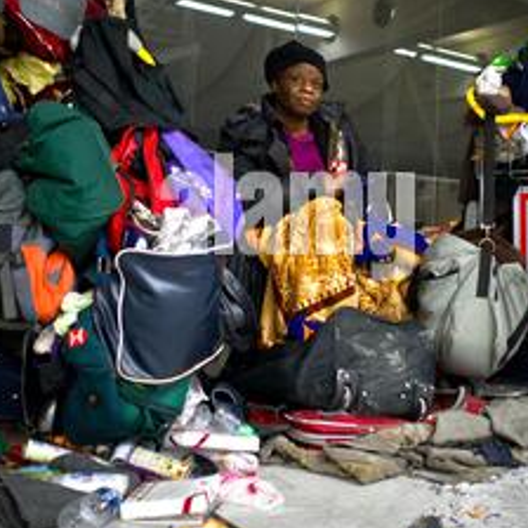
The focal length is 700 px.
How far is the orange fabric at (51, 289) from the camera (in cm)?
197.5
